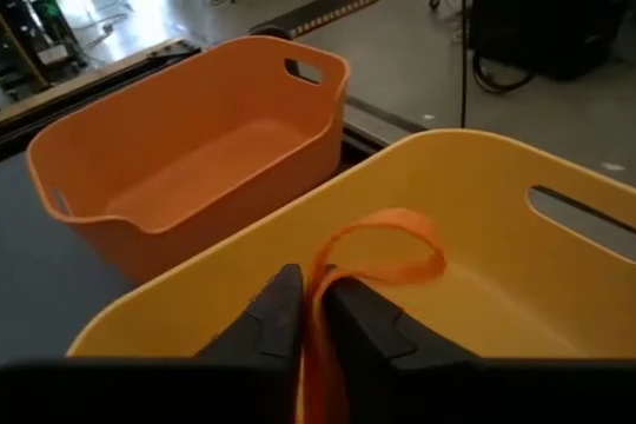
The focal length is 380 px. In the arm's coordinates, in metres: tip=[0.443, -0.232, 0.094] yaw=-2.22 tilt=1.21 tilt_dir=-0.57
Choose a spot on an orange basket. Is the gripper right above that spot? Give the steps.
Orange basket: pixel (197, 148)
Spot straight below the gripper: (346, 411)
Offset right in the image: about -0.101 m
Offset up in the image: about 0.226 m
Image right, in the arm's axes = (cos(yaw), sin(yaw)) = (cos(-2.22), sin(-2.22)) = (-0.605, -0.797)
Image up, in the arm's axes = (-sin(yaw), cos(yaw)) = (0.797, -0.605)
Move = offset right * image right + offset up * image up = -0.101 * (-0.605, -0.797) + 0.226 * (0.797, -0.605) = (0.241, -0.056) m
Target = tip + move = (0.443, -0.232) + (0.241, -0.056) = (0.684, -0.288) m
Length of the move = sqrt(0.241^2 + (-0.056)^2) = 0.247 m
Lined up (within 0.02 m)? 0.247 >= 0.02, so no
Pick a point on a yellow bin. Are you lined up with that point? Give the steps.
Yellow bin: pixel (537, 295)
Spot straight below the gripper: (346, 411)
Offset right in the image: about 0.097 m
Offset up in the image: about 0.040 m
Image right, in the arm's axes = (cos(yaw), sin(yaw)) = (cos(-2.22), sin(-2.22)) = (-0.605, -0.797)
Image up, in the arm's axes = (-sin(yaw), cos(yaw)) = (0.797, -0.605)
Move = offset right * image right + offset up * image up = 0.097 * (-0.605, -0.797) + 0.040 * (0.797, -0.605) = (-0.027, -0.102) m
Target = tip + move = (0.443, -0.232) + (-0.027, -0.102) = (0.416, -0.334) m
Length of the move = sqrt((-0.027)^2 + (-0.102)^2) = 0.106 m
Lined up (within 0.02 m)? 0.106 >= 0.02, so no
